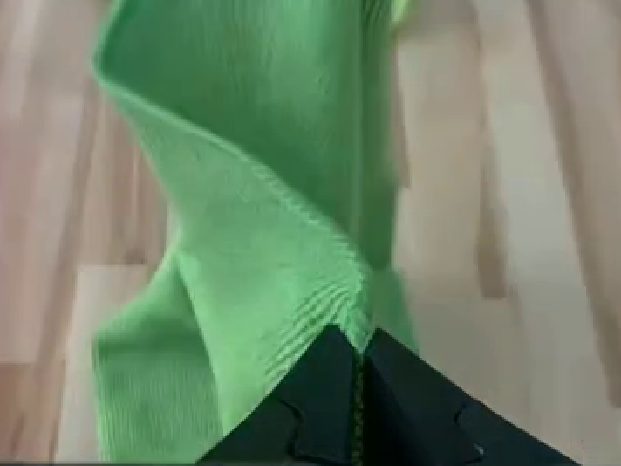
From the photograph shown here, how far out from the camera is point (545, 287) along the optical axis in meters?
0.269

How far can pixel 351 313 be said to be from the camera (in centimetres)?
10.6

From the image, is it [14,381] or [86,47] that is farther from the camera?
[86,47]

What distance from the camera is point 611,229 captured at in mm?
282

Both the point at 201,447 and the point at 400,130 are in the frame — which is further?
the point at 400,130

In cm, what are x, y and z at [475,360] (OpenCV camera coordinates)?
(7.5, 5.8, 25.4)

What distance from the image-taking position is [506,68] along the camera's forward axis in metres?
0.318

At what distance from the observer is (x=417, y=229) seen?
27.8cm

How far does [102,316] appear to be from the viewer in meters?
0.255

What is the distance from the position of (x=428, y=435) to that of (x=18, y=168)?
10.96 inches

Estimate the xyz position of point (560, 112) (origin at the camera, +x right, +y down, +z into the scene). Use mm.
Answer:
(136, -65, 308)

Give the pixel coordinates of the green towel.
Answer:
(341,294)

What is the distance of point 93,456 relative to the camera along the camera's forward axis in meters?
0.232

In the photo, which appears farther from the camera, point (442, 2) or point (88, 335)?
point (442, 2)

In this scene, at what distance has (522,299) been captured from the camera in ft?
0.874

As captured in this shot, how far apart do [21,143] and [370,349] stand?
10.34 inches

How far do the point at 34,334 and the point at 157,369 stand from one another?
6.0 centimetres

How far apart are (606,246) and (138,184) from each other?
0.769 feet
